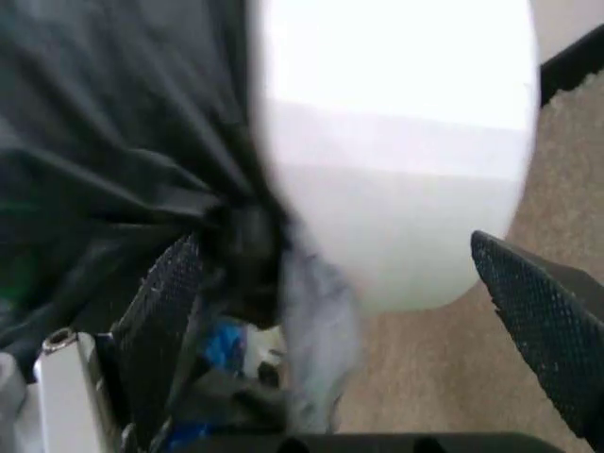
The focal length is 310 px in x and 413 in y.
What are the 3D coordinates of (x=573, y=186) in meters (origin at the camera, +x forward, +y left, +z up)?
(0.400, -0.369, 0.042)

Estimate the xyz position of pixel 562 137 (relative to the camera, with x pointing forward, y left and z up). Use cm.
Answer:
(43.7, -38.7, 9.9)

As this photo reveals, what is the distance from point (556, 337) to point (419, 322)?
0.438 metres

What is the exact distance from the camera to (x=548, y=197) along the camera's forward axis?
418mm

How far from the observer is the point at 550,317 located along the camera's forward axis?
0.079 meters

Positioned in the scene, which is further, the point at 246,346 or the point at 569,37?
the point at 246,346

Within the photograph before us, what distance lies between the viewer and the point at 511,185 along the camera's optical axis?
0.542 ft

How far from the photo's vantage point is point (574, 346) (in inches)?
2.85

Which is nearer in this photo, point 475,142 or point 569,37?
point 475,142

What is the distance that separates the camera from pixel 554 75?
1.469 ft

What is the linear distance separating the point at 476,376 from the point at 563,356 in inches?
14.66

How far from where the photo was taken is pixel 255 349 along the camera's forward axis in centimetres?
67.6

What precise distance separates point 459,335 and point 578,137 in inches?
10.49

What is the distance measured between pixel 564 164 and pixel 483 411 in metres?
0.282

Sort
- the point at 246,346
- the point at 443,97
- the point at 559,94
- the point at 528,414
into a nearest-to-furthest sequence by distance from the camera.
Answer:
the point at 443,97 < the point at 528,414 < the point at 559,94 < the point at 246,346

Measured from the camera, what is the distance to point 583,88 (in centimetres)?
44.0

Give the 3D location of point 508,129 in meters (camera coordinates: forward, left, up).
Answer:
(0.156, -0.110, 0.038)

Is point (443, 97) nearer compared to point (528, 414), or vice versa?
point (443, 97)

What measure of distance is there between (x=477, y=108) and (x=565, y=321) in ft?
0.327

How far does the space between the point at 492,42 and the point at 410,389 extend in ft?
1.296

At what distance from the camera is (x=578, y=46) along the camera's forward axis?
0.422 m

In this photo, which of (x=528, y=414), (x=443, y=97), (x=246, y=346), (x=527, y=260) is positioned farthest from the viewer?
(x=246, y=346)

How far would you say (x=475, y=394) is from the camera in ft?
1.246
